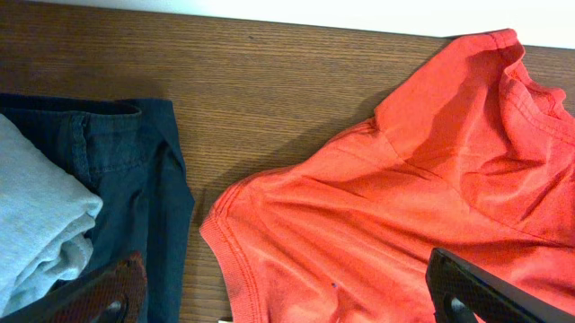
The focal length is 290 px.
By how much, and which way, is the grey garment at (x=50, y=207) off to the side of the gripper?
[A] left: 13cm
[B] right: 13cm
Answer:
A
By how much, and which way, is the navy garment at (x=109, y=140) off to the side of the gripper?
[A] left: 12cm
[B] right: 12cm
Answer:
A
With 7cm more along my pointing direction, would I still be short of the navy garment at (x=109, y=140)?
[A] No
[B] Yes
Answer:
B
gripper pushed 3cm where it points... still short of the grey garment at (x=50, y=207)?
[A] Yes
[B] No
Answer:
A
